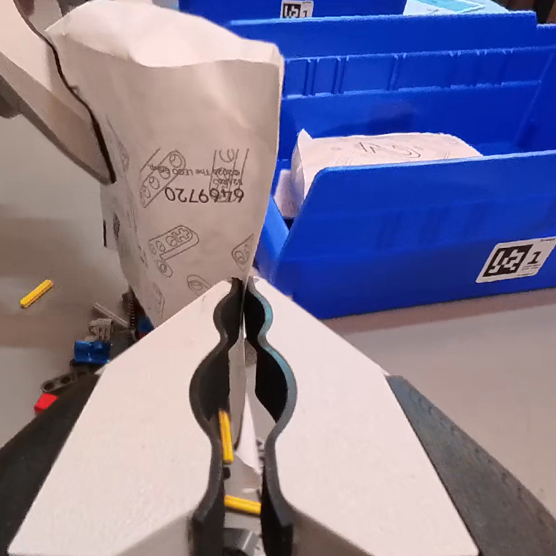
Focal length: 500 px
The range from the camera to the surface at (x=214, y=141) is 13 cm.
The depth of the bag at (x=189, y=119) is 13 cm.
When the surface at (x=416, y=130) and the surface at (x=104, y=494) are compared by camera distance, the farther is the surface at (x=416, y=130).
